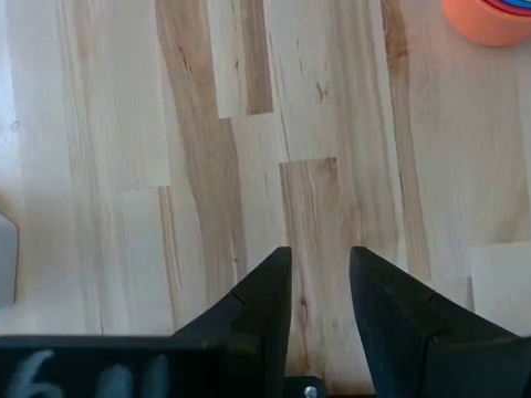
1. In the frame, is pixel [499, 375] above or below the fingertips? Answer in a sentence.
In the frame, pixel [499, 375] is below the fingertips.
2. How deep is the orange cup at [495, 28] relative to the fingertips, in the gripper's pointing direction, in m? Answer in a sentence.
The axial distance from the jaws to the orange cup at [495, 28] is 0.146 m.
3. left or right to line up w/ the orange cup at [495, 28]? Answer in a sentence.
The side of the gripper that the orange cup at [495, 28] is on is the right.
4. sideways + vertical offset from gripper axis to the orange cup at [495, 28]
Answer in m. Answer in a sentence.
To center the orange cup at [495, 28] on the tool axis, the gripper moves 0.114 m right and 0.082 m up.
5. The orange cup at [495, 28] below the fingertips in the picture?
No.
